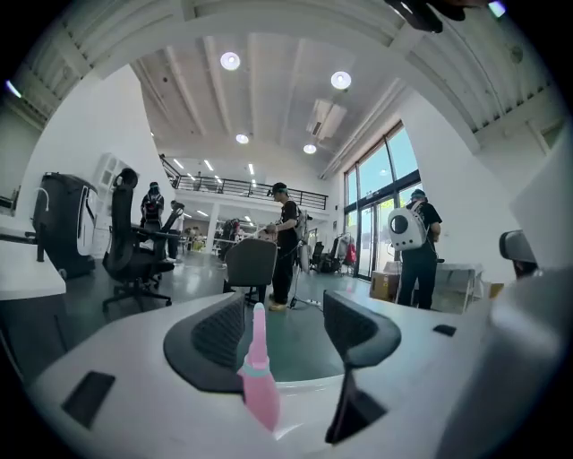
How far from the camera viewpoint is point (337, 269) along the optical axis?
4.483 meters

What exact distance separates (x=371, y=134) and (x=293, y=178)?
3.823 m

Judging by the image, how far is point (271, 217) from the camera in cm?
678.7

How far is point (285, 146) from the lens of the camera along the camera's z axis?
6274 millimetres

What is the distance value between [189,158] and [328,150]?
6.633m

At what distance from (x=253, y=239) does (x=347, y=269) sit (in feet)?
13.465

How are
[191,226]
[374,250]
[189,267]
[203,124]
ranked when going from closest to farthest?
[189,267] → [374,250] → [203,124] → [191,226]

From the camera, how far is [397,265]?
7.028 feet

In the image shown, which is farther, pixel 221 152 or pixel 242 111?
pixel 221 152

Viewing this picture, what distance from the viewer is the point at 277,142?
20.271 ft

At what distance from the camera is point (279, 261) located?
159.7 centimetres

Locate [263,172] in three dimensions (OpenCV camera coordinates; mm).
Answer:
(-1071, -2722, 6372)

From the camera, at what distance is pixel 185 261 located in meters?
3.201

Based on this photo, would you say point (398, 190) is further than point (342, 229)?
No

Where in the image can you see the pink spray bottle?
(257, 385)

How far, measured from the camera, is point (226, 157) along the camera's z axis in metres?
5.809

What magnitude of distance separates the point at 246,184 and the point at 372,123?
588.2 cm

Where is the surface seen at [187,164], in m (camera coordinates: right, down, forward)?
(-5.286, -3.414, 5.997)
